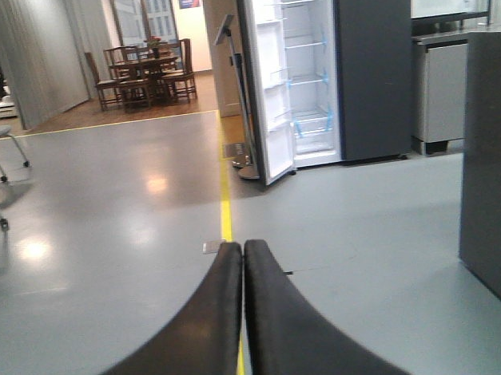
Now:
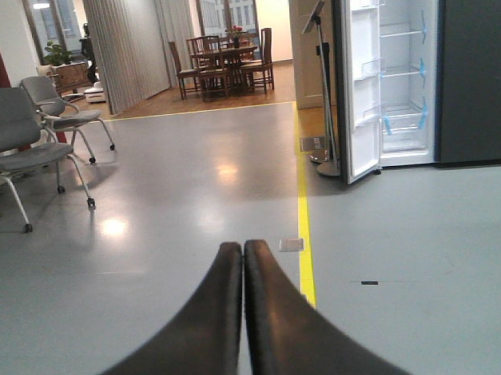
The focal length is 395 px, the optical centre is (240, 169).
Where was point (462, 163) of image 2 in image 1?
[364, 160]
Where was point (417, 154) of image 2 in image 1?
[326, 154]
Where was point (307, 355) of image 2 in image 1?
on the gripper
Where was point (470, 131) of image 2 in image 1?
[369, 131]
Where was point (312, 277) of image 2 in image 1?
hidden
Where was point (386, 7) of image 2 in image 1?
[289, 21]
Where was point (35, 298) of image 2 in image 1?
out of view
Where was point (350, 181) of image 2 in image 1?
[268, 182]
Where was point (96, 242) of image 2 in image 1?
[11, 264]
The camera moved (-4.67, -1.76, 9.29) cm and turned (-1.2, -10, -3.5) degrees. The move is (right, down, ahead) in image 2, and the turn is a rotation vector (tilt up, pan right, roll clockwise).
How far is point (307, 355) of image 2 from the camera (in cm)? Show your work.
Match in image 1: it moves with the camera, so can't triangulate
Depth: about 6.3 cm
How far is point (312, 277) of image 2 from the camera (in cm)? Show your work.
Match in image 1: hidden, so can't triangulate
Depth: about 167.4 cm
